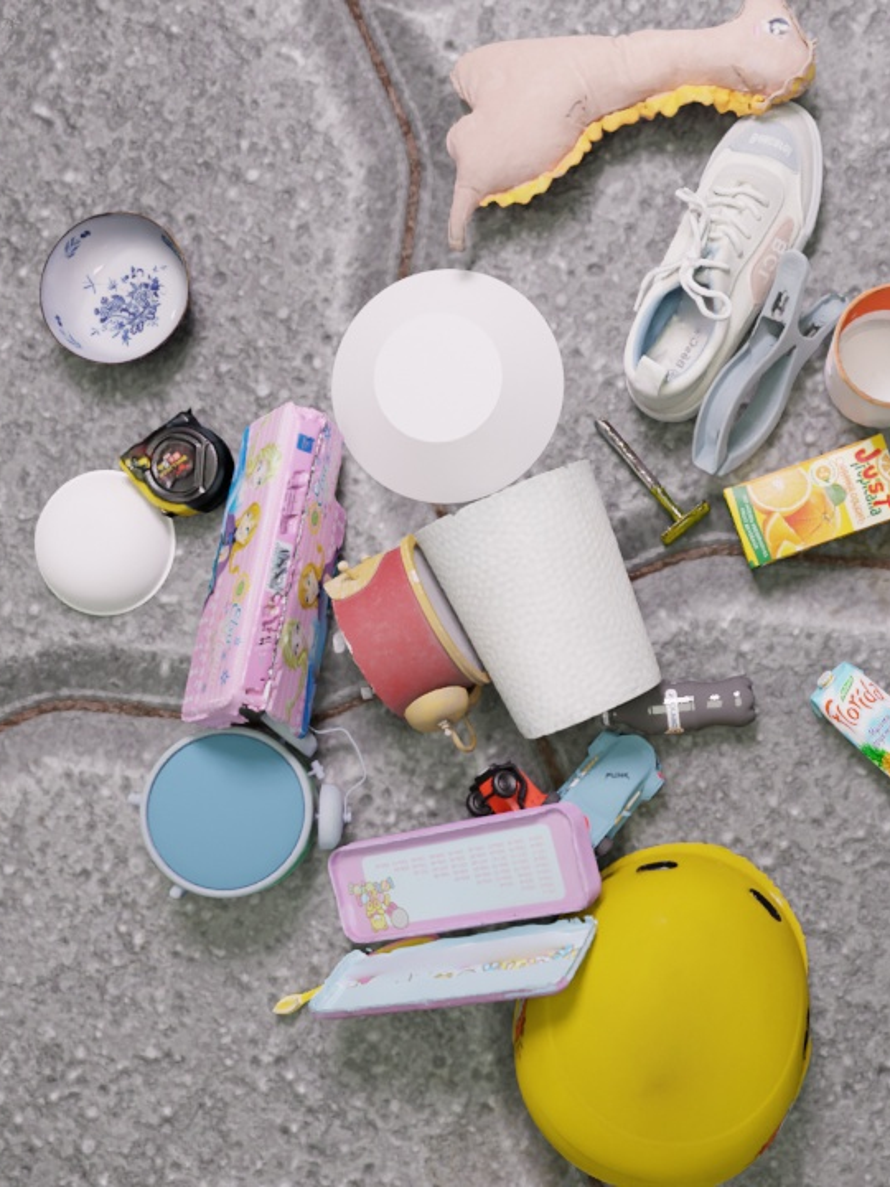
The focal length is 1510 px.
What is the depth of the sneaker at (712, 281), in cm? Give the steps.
Edge pixels: (814, 118), (631, 399)
True span across the view ≈ 23.3 cm
Apparent span = √((814 - 631)² + (399 - 118)²) = 335 px
Depth = focal length × true span / apparent span = 1510 × 23.3 / 335 = 105.0 cm
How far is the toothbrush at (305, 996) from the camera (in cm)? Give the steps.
Edge pixels: (272, 1013), (417, 937)
True span across the view ≈ 12.0 cm
Apparent span = √((417 - 272)² + (1013 - 937)²) = 164 px
Depth = focal length × true span / apparent span = 1510 × 12.0 / 164 = 110.5 cm
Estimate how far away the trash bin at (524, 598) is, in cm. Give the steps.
Edge pixels: (503, 489), (602, 715)
True span across the view ≈ 17.1 cm
Apparent span = √((602 - 503)² + (715 - 489)²) = 247 px
Depth = focal length × true span / apparent span = 1510 × 17.1 / 247 = 104.5 cm
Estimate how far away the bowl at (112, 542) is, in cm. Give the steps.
Edge pixels: (104, 469), (104, 616)
True span across the view ≈ 10.9 cm
Apparent span = 616 - 469 = 147 px
Depth = focal length × true span / apparent span = 1510 × 10.9 / 147 = 112.0 cm
